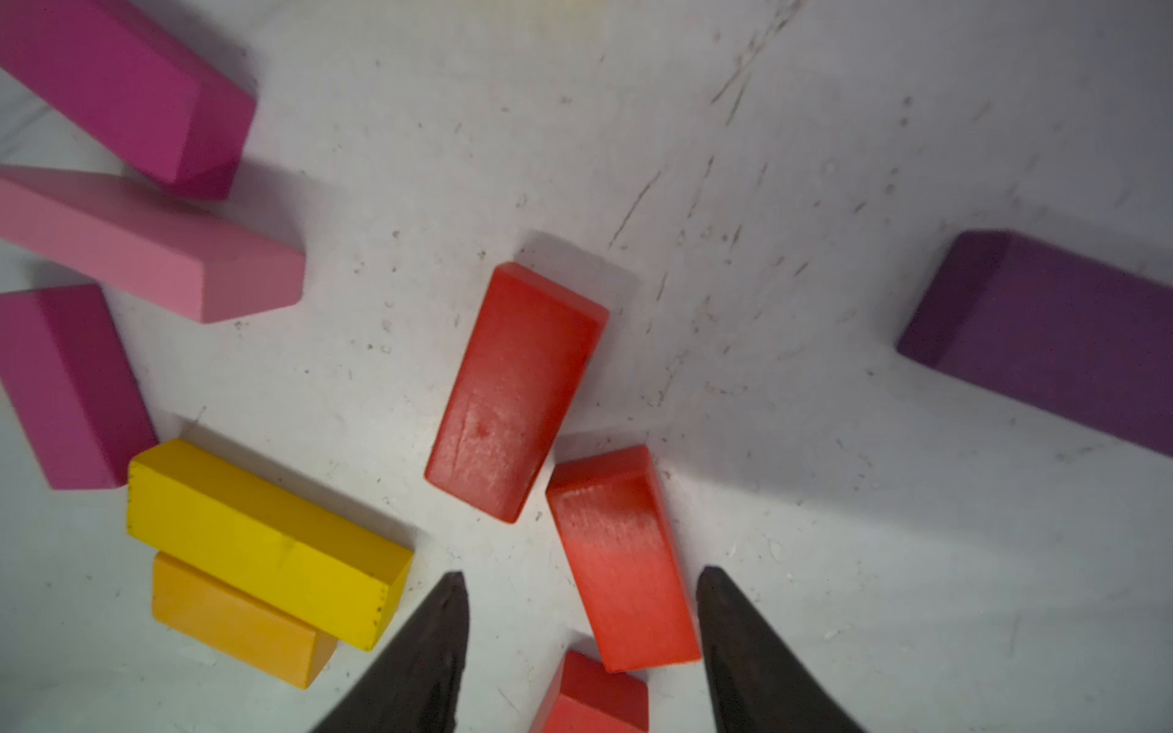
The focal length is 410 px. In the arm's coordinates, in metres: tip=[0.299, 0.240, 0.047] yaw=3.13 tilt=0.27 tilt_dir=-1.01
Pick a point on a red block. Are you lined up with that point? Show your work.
Red block: pixel (617, 559)
Where the gripper would land: (591, 542)
Error right in the image ~ 0.007 m
Error up in the image ~ -0.004 m
Image right, in the arm's axes = (cos(yaw), sin(yaw)) = (cos(3.13), sin(3.13)) = (-1.000, 0.012)
Image up, in the arm's axes = (-sin(yaw), cos(yaw)) = (-0.012, -1.000)
Move = error right * image right + error up * image up = 0.007 * (-1.000, 0.012) + (-0.004) * (-0.012, -1.000) = (-0.007, 0.004) m
New position = tip + move = (0.299, 0.240) + (-0.007, 0.004) = (0.292, 0.244) m
Distance to move = sqrt((-0.007)**2 + 0.004**2) = 0.008 m
Lined up (within 0.02 m)? 0.008 < 0.02, so yes
